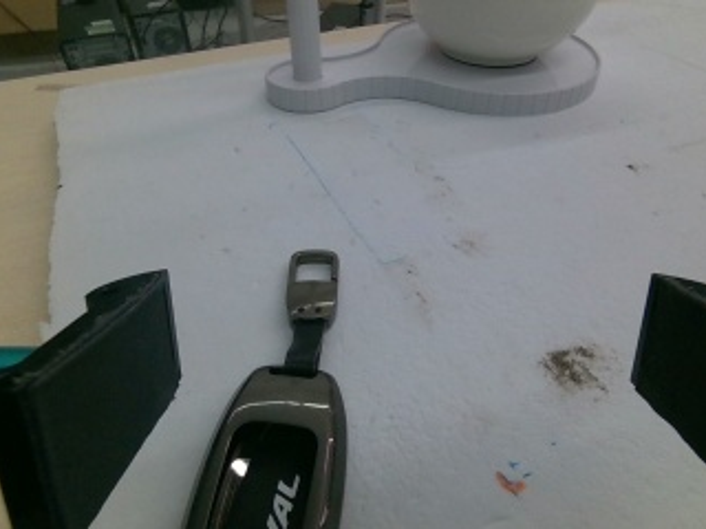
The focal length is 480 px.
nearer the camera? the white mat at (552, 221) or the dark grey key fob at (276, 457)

The dark grey key fob

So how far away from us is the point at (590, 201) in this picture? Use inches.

Around 9.9 inches

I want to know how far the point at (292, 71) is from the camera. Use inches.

Around 13.3 inches

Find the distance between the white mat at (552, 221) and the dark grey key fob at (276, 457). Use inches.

Around 6.9 inches

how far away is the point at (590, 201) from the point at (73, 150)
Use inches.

Around 11.7 inches

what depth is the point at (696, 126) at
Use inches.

Around 12.3 inches

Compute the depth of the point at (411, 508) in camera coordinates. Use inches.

Around 5.6 inches

